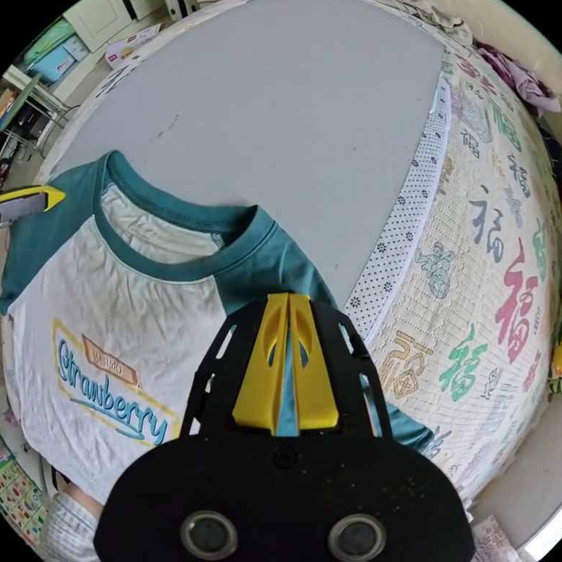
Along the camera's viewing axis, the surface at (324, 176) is 23 centimeters out.
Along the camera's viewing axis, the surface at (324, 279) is 23 centimeters out.
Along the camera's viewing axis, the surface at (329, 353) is 8 centimeters out.
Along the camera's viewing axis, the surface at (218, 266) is 21 centimeters out.
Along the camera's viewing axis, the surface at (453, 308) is 25 centimeters out.
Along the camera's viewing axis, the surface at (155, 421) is 21 centimeters out.
